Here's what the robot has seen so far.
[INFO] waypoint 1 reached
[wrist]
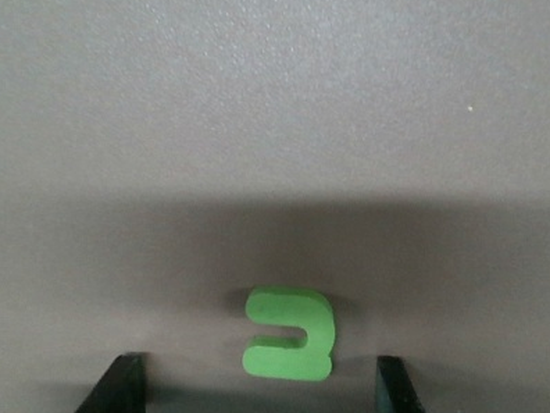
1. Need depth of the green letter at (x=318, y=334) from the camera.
14.6 cm
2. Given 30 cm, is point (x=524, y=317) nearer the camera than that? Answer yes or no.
yes
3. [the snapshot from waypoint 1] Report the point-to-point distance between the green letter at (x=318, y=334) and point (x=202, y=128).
6.4 cm
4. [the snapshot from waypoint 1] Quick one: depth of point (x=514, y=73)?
14.0 cm
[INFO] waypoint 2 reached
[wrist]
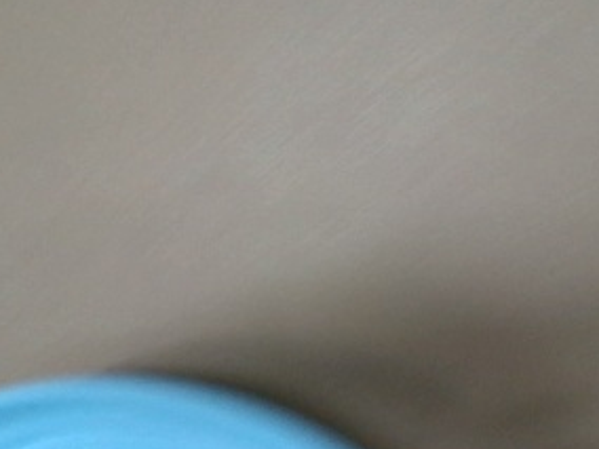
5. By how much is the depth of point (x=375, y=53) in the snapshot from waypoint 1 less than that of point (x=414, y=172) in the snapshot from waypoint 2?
5.3 cm
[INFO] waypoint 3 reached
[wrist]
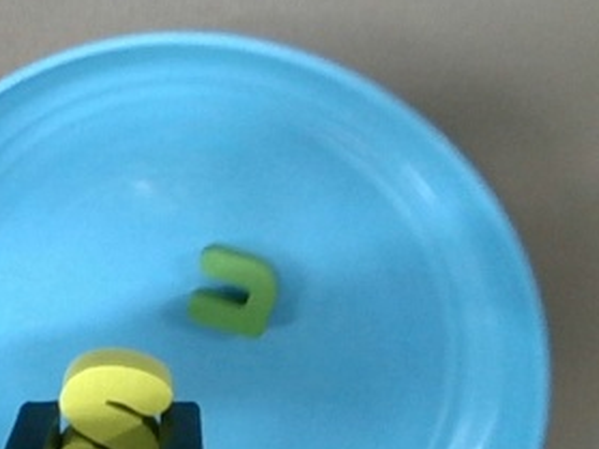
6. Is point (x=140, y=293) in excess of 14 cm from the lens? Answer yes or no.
yes
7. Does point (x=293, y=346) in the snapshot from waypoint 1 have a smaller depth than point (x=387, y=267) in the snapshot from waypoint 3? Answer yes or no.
yes
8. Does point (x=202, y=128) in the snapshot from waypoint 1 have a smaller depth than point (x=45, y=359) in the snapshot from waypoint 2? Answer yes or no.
yes
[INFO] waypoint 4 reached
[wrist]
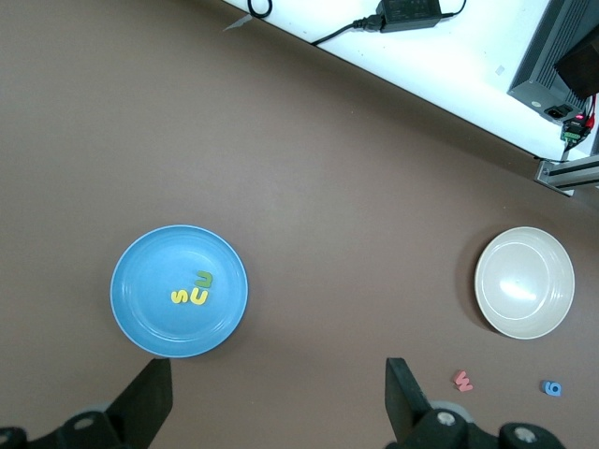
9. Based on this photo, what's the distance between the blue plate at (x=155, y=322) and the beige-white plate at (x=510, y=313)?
60.8 cm
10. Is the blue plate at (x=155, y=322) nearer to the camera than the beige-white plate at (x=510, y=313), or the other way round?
the blue plate
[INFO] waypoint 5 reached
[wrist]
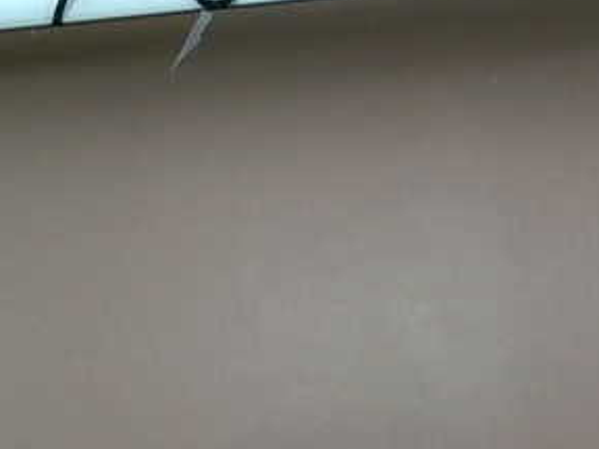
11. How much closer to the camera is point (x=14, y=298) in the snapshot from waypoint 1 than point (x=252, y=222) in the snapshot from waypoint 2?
4.1 cm
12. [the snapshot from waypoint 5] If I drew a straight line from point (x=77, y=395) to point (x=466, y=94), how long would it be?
37.3 cm
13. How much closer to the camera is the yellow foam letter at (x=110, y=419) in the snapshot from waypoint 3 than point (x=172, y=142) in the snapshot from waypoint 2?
4.9 cm
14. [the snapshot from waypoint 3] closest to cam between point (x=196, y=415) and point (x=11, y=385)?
point (x=196, y=415)
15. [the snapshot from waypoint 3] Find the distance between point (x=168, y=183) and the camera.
24.2 cm
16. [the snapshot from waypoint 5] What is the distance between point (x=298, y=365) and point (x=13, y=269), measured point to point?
23.2 cm
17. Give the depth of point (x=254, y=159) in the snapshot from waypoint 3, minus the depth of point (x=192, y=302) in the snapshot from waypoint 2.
4.0 cm
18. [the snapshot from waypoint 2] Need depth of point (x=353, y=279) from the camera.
19.6 cm
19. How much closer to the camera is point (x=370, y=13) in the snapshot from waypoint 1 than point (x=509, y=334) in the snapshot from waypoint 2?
5.1 cm
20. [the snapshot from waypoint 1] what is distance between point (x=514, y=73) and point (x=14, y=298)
15.3 cm
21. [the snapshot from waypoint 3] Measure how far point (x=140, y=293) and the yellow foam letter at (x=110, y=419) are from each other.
9.9 cm
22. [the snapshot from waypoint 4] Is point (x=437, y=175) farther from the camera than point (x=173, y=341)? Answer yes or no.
yes
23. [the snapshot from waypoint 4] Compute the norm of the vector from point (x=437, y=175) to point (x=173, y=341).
52.0 cm
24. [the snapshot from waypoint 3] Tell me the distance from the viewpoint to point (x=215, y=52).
22.2 cm
